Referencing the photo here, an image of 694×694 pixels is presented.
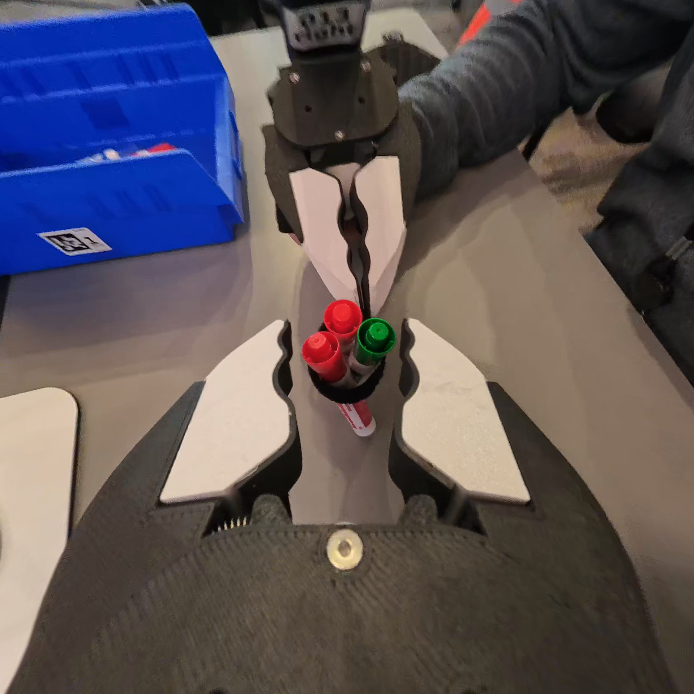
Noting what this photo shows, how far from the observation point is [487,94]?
10.99 inches

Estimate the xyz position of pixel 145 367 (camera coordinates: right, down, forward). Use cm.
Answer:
(-17.5, 1.8, 25.2)

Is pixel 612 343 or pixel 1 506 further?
pixel 612 343

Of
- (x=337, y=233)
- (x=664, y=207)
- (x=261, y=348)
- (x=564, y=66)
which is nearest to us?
(x=261, y=348)

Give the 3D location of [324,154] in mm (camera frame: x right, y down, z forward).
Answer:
(-13, -113, 172)

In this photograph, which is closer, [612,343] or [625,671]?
[625,671]

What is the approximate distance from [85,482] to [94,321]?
0.458 feet

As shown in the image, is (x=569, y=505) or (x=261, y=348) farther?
(x=261, y=348)

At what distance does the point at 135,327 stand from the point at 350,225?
0.704 feet

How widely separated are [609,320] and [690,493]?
0.465 ft

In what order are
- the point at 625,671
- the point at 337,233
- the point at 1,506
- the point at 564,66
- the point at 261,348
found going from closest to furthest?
the point at 625,671 < the point at 261,348 < the point at 337,233 < the point at 1,506 < the point at 564,66

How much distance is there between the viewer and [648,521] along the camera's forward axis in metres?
0.207

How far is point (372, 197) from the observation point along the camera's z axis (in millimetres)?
167

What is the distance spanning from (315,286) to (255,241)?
0.281ft

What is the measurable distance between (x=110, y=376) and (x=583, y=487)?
31.5 cm

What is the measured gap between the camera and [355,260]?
11.39 inches

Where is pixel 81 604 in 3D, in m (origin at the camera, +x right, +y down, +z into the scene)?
(-0.043, 0.042, 0.047)

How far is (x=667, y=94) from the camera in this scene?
0.249m

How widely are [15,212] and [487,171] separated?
1.456 feet

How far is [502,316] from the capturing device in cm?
26.8

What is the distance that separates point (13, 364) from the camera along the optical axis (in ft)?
0.834

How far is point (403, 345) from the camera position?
12.3 centimetres

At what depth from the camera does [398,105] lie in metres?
0.165
